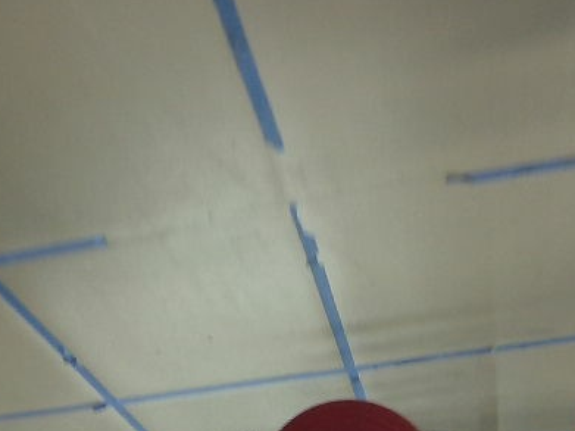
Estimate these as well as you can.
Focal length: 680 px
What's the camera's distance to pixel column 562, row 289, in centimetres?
56.2 cm
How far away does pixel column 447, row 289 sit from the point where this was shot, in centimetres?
55.9 cm
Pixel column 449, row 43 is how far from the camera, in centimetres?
37.1 cm
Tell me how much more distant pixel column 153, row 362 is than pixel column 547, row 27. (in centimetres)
28.3 cm
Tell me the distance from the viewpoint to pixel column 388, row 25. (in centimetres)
36.2 cm
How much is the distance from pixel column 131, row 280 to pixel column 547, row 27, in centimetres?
35.2 cm
